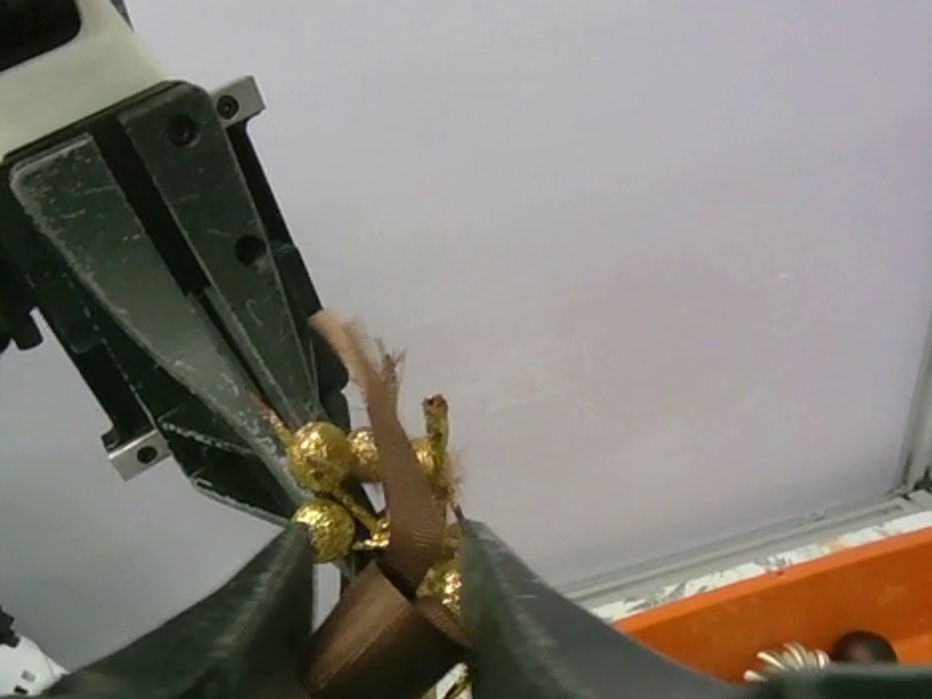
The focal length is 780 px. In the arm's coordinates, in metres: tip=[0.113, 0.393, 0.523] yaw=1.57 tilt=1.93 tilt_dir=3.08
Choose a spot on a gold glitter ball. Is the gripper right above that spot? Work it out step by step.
Gold glitter ball: at (331, 528)
Spot straight below the gripper: (380, 544)
Gap right in the image ≈ -0.010 m
Gap up in the image ≈ 0.007 m
Image right, in the arm's axes = (cos(yaw), sin(yaw)) = (cos(1.57), sin(1.57)) = (0.001, 1.000)
Image up, in the arm's axes = (-sin(yaw), cos(yaw)) = (-1.000, 0.001)
Move = gap right · image right + gap up · image up = -0.010 · (0.001, 1.000) + 0.007 · (-1.000, 0.001) = (-0.007, -0.010) m
Target = tip + move = (0.113, 0.393) + (-0.007, -0.010) = (0.106, 0.383) m
Length of the move = √((-0.007)² + (-0.010)²) = 0.012 m
Lined up (within 0.02 m)? 0.012 < 0.02, so yes
